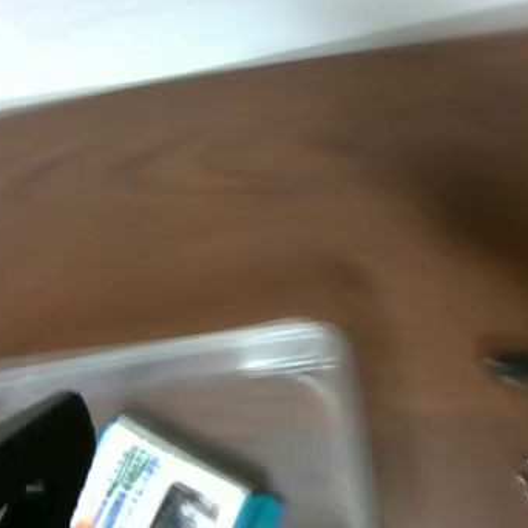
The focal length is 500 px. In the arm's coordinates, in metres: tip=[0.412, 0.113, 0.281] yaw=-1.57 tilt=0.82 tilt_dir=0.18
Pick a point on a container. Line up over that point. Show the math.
Container: pixel (252, 386)
Going straight down, the gripper lands at: (395, 442)
Error right in the image ≈ -0.109 m
Error up in the image ≈ 0.040 m
Image right, in the arm's axes = (cos(yaw), sin(yaw)) = (cos(-1.57), sin(-1.57)) = (0.001, -1.000)
Image up, in the arm's axes = (-sin(yaw), cos(yaw)) = (1.000, 0.001)
Move = error right · image right + error up · image up = -0.109 · (0.001, -1.000) + 0.040 · (1.000, 0.001) = (0.040, 0.109) m
Target = tip + move = (0.412, 0.113) + (0.040, 0.109) = (0.452, 0.222) m
Distance to move = √(0.040² + 0.109²) = 0.116 m
Lined up to begin with (within 0.02 m)? 0.116 ≥ 0.02, so no
